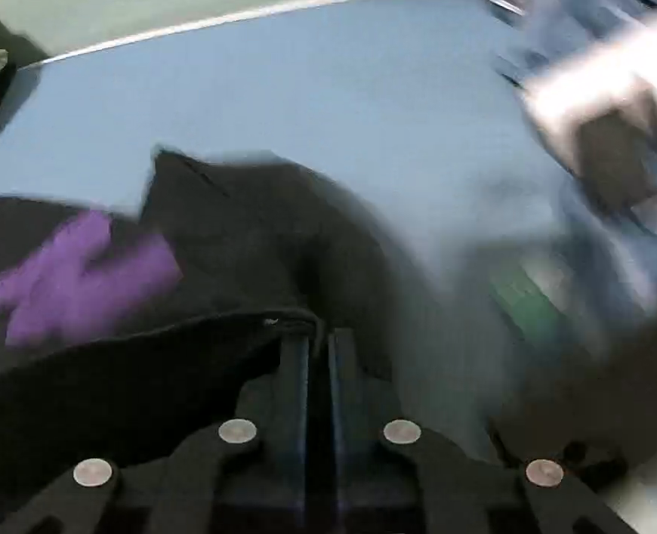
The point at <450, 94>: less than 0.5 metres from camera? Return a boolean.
True
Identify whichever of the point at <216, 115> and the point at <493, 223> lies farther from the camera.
The point at <216, 115>.
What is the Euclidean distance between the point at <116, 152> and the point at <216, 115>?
0.096 metres.
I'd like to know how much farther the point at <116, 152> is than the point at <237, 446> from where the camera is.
0.295 metres.
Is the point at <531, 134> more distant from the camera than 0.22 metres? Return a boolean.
True
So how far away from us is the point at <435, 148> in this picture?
0.321 metres.
